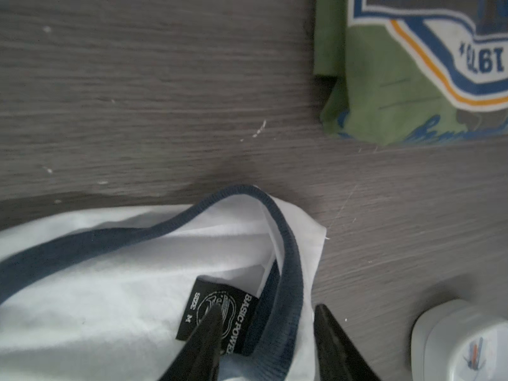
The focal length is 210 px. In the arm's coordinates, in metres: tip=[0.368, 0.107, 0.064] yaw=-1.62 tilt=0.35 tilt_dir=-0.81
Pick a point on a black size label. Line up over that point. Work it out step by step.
Black size label: pixel (242, 307)
Where the gripper would land: (254, 262)
Error right in the image ≈ -0.009 m
Error up in the image ≈ -0.026 m
Image right, in the arm's axes = (cos(yaw), sin(yaw)) = (cos(-1.62), sin(-1.62)) = (-0.049, -0.999)
Image up, in the arm's axes = (-sin(yaw), cos(yaw)) = (0.999, -0.049)
Move = error right · image right + error up · image up = -0.009 · (-0.049, -0.999) + (-0.026) · (0.999, -0.049) = (-0.026, 0.010) m
Target = tip + move = (0.368, 0.107) + (-0.026, 0.010) = (0.342, 0.117) m
Length of the move = √((-0.026)² + 0.010²) = 0.028 m
Lined up already (within 0.02 m)? 0.028 ≥ 0.02, so no
